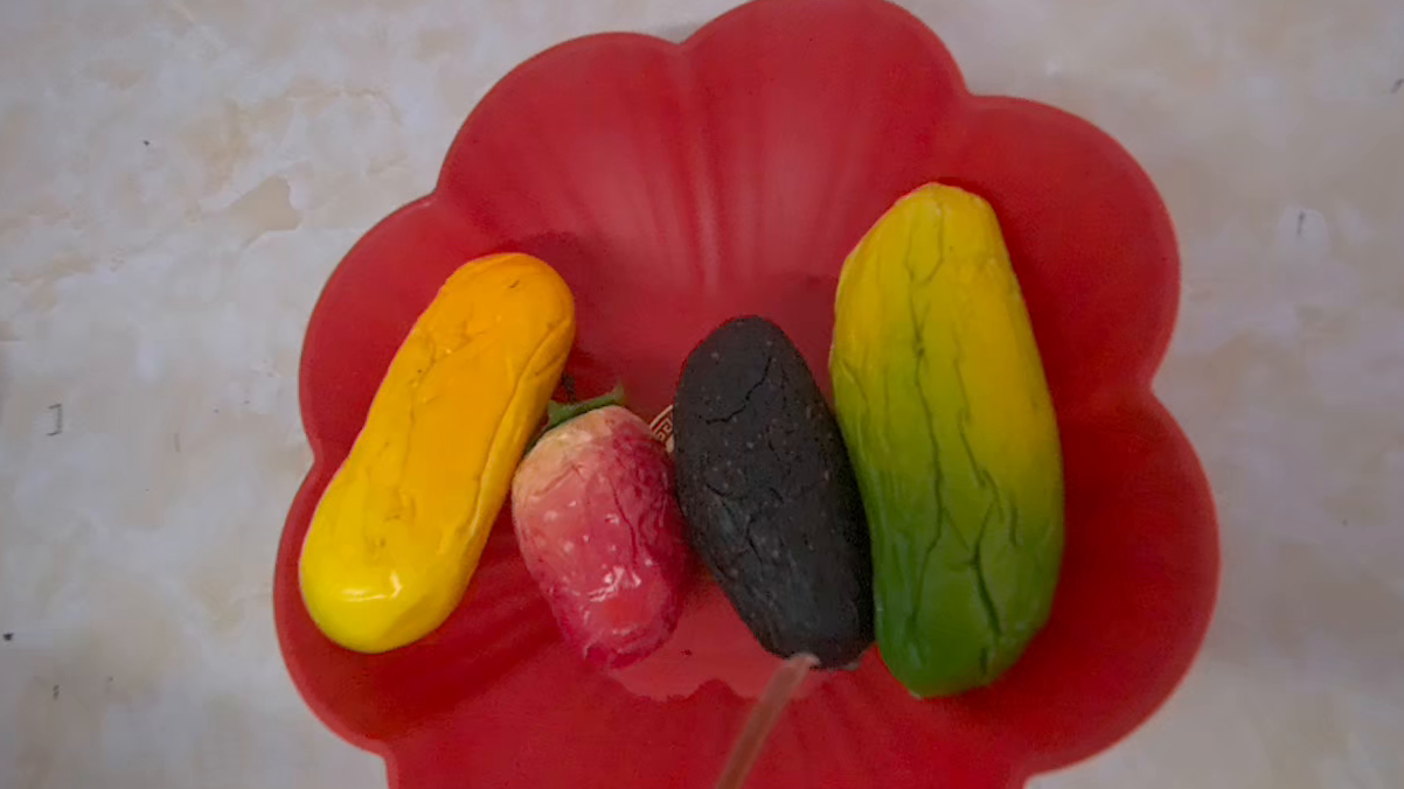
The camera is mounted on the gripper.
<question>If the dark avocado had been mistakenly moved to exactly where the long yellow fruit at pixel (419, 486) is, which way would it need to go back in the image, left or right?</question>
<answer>Right</answer>
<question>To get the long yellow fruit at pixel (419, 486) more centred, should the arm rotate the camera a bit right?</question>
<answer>No</answer>
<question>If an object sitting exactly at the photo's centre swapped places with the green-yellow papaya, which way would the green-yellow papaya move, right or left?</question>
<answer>Left</answer>
